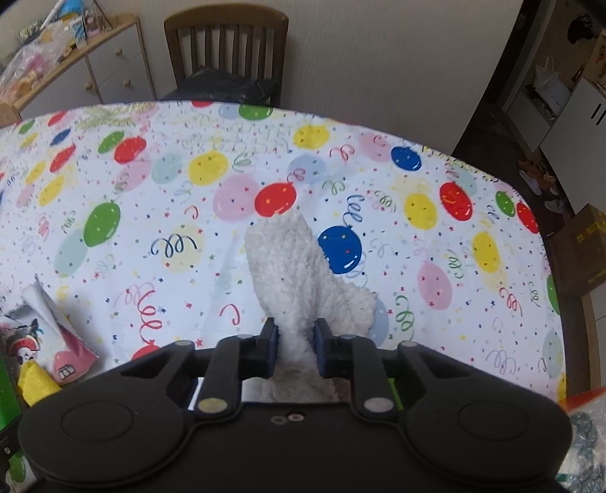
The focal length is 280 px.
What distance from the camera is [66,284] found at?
0.19 metres

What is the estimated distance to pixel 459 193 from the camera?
27.2cm

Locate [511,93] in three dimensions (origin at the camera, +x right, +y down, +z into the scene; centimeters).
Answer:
(197.0, -151.4, 168.6)

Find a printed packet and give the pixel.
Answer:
[57, 341]

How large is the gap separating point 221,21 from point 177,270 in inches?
34.88

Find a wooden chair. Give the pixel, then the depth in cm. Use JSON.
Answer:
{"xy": [236, 52], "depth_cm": 74.7}

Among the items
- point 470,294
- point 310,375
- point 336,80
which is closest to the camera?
point 310,375

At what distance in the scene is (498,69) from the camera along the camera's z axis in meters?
1.62

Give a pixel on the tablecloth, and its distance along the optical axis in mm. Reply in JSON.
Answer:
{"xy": [417, 266], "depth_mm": 226}

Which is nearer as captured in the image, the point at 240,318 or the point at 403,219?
the point at 240,318

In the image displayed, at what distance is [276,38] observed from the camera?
0.64 m

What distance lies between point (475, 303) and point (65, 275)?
37.4cm

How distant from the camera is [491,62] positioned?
0.62m

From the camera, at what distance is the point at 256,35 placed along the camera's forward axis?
679 millimetres

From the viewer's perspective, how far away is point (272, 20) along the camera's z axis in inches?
23.19

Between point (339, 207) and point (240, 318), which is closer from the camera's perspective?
point (240, 318)

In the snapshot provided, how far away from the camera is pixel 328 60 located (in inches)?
30.44

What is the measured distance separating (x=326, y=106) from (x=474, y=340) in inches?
38.64

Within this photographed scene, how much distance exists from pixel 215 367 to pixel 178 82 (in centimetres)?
111.3

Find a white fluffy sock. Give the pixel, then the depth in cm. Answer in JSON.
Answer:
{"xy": [299, 273], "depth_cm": 14.4}

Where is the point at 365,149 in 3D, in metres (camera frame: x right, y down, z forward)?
(0.075, -0.119, 0.288)
